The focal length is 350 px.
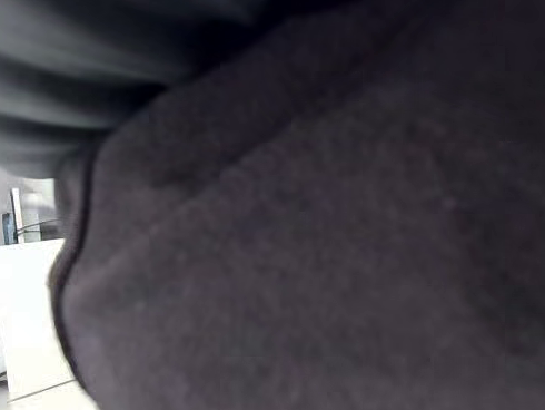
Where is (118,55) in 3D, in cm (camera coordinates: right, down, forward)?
(-2.6, -2.5, 6.1)

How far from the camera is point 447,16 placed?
6.3 cm

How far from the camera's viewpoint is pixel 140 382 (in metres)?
0.065

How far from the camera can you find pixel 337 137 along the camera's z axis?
6.3 cm

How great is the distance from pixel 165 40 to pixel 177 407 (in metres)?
0.064

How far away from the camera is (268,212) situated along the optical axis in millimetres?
64

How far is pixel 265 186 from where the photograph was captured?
65 mm

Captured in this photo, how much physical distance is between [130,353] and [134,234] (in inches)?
0.89

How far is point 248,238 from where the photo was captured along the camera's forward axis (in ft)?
0.209

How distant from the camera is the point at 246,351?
59 millimetres

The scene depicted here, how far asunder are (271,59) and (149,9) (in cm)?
2.2

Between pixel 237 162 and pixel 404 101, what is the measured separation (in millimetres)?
32

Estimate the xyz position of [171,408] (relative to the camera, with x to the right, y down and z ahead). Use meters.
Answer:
(-0.018, 0.036, 0.062)

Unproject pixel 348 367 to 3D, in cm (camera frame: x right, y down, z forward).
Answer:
(1.2, 2.6, 5.5)

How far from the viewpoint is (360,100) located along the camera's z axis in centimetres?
6.3

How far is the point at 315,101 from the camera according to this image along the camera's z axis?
66 millimetres

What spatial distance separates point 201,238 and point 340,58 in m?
0.042

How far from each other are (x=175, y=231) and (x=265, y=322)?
0.95 inches
